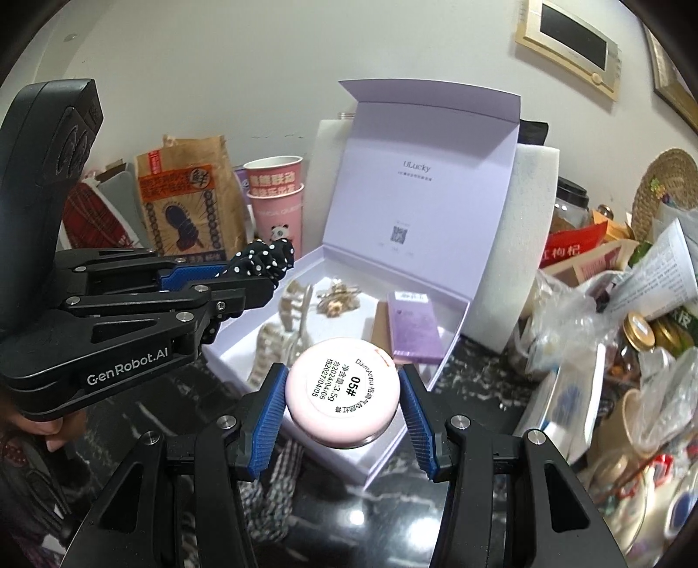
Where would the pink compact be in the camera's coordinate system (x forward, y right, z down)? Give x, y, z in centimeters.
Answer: (10.5, 0.0, 3.6)
